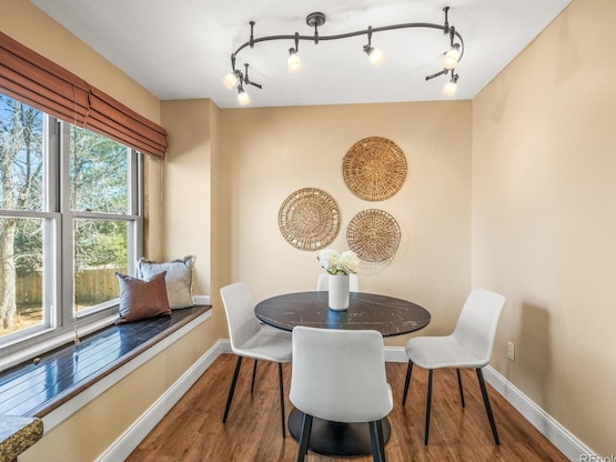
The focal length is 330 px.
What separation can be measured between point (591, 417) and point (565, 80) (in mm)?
1809

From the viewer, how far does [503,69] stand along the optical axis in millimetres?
2545

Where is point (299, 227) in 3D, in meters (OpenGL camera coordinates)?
(-0.09, 0.04, -3.22)

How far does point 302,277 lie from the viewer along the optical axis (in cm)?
323

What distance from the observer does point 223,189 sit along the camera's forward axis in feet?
10.8

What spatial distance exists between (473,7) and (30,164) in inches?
105

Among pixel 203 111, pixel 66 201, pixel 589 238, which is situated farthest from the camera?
pixel 203 111

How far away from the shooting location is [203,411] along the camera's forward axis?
224 cm

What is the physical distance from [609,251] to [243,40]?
2.34m

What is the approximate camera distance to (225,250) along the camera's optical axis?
10.8ft

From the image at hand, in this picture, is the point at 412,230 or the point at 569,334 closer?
the point at 569,334

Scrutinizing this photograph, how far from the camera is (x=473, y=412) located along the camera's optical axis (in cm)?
228

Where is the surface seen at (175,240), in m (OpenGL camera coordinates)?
(-1.24, -0.09, -3.03)

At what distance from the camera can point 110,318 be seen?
2421 mm

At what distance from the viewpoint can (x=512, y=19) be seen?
1.97m

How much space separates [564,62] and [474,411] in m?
2.24

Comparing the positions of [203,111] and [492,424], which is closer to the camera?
[492,424]

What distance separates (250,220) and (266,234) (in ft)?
0.74

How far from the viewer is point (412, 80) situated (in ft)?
8.88

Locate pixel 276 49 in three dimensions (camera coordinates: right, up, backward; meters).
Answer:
(-0.22, 1.24, -2.24)

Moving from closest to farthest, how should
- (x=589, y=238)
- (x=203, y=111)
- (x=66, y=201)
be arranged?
(x=589, y=238) → (x=66, y=201) → (x=203, y=111)

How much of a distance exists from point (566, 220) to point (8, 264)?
10.1ft

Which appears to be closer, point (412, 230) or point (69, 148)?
point (69, 148)
